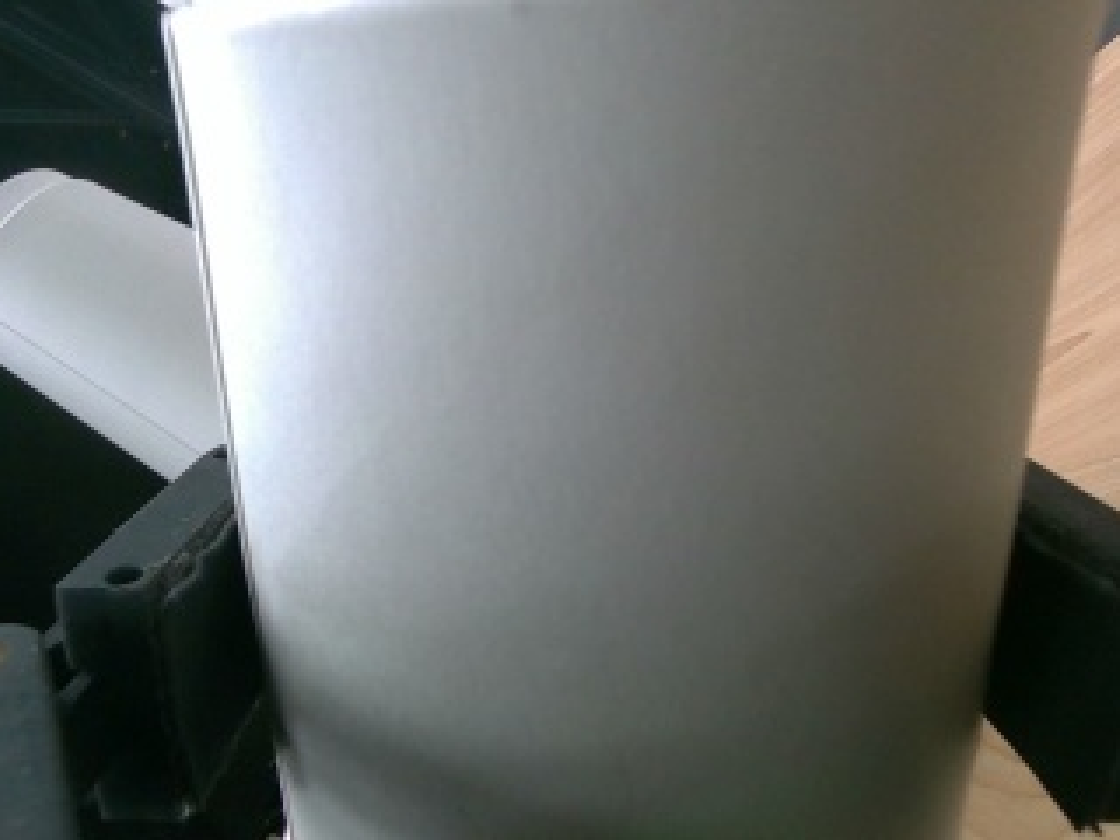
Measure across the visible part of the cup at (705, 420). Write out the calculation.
Actual size ≈ 6.6 cm
Opposite edges: (229, 420), (1027, 420)
Size in the image = 1027 − 229 = 798 px
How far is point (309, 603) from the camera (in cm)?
6.4
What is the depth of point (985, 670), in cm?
7.2
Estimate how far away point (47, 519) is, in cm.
186.3
